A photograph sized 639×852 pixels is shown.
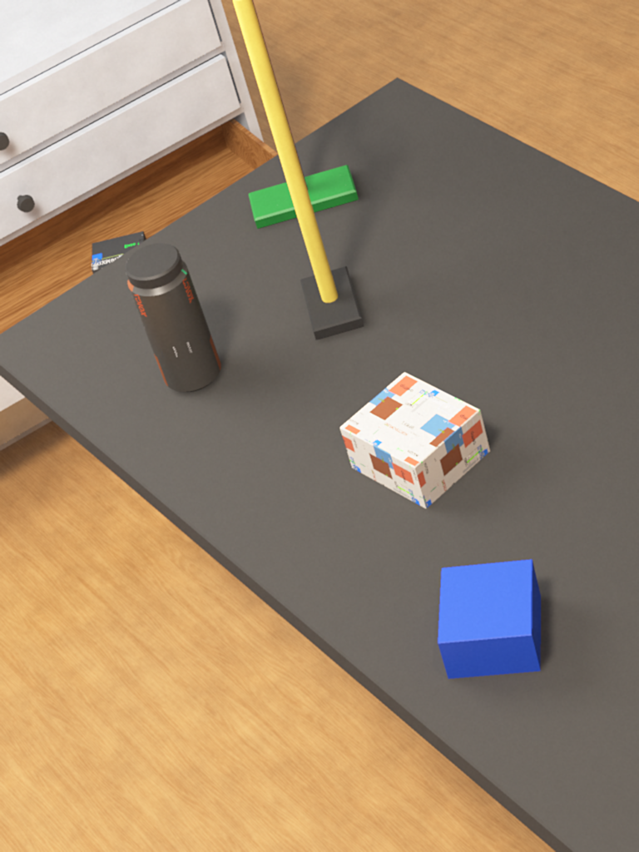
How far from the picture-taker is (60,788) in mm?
2786

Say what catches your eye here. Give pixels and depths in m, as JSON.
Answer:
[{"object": "box", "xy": [415, 439], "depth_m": 1.851}]

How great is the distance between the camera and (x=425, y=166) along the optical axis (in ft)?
7.375

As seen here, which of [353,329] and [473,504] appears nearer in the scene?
[473,504]

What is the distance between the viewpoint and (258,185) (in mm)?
2296

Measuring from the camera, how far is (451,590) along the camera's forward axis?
1717mm

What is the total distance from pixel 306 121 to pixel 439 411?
204.4 cm

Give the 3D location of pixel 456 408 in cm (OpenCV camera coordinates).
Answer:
(12.6, -1.6, 186.8)

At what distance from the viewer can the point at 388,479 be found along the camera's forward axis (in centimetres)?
188.0

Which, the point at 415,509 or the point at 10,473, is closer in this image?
the point at 415,509

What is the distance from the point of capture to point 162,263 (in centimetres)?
196.8

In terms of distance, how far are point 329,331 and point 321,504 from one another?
240mm

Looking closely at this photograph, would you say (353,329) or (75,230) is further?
(75,230)

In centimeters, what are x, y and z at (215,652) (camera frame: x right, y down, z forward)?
(-14.8, 32.5, 290.2)

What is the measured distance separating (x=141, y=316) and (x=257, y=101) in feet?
6.538

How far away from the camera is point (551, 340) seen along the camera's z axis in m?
1.990

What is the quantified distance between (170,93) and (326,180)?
38.06 inches

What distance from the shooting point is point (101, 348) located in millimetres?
2146
